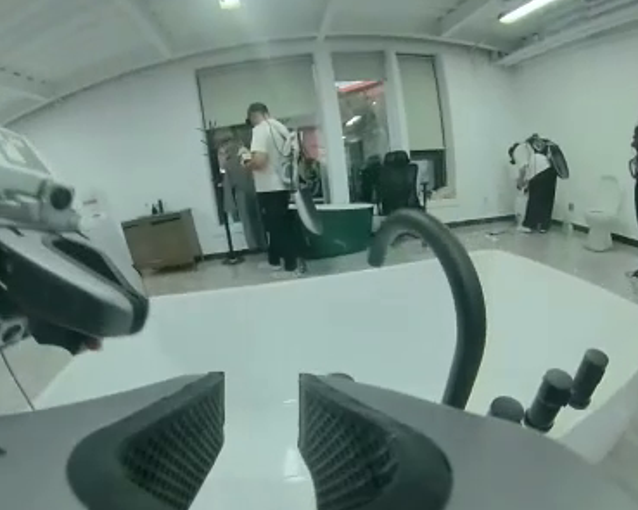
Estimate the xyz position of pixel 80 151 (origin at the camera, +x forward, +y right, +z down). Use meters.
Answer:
(2.407, -3.086, -1.399)

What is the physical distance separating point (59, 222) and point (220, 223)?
127.21 inches

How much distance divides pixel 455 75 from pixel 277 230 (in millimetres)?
3362

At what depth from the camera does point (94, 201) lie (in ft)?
8.589

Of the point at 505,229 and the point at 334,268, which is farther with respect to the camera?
the point at 505,229

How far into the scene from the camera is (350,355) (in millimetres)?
929

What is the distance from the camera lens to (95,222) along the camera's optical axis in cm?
265.2

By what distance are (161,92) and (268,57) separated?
4.695 ft

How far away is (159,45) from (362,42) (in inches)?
97.98

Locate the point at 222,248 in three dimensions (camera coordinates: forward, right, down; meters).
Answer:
(3.237, -1.256, -0.087)

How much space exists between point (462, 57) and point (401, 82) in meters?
1.060

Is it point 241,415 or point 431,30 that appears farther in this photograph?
point 431,30

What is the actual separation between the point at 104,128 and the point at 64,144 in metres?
0.678

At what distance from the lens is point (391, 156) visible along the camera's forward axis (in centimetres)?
333.3

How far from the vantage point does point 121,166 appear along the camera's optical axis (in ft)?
8.657

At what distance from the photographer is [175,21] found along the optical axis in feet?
5.997

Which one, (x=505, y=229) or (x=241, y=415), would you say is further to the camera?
(x=505, y=229)

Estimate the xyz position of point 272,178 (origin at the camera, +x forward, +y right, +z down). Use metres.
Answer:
(2.157, -0.388, -0.655)

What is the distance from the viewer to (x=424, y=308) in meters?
0.937

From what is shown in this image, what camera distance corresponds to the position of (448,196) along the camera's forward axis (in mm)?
3662

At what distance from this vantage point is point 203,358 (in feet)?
2.694
